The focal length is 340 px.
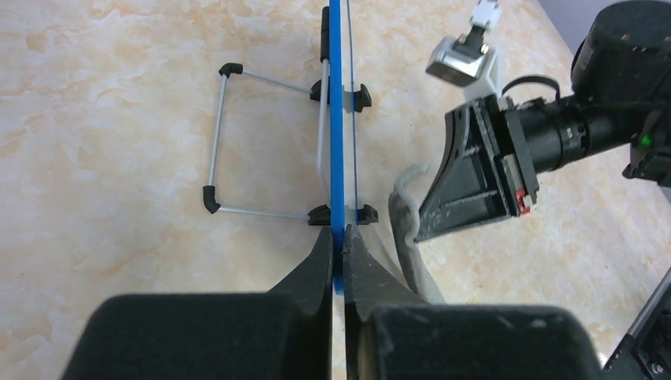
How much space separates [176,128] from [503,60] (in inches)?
21.27

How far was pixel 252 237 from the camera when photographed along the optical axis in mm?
328

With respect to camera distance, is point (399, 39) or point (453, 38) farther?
point (399, 39)

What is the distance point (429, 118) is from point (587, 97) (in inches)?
8.77

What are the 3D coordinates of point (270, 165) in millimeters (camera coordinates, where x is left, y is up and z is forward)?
(74, 25, 358)

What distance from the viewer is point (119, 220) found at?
28.8 centimetres

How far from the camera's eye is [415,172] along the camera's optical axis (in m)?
0.43

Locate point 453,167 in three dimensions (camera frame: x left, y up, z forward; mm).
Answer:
(-93, 19, 284)

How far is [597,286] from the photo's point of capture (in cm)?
50.4

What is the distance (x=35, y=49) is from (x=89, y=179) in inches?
5.18

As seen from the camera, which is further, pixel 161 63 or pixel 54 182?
pixel 161 63

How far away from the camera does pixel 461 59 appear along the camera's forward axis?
28.2 centimetres

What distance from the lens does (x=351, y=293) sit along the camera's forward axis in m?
0.08

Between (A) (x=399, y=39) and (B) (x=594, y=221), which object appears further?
(B) (x=594, y=221)

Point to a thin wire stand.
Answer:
(215,142)

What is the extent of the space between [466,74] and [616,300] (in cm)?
46.5

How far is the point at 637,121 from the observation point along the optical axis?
0.27m

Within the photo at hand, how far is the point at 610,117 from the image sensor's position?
272 millimetres
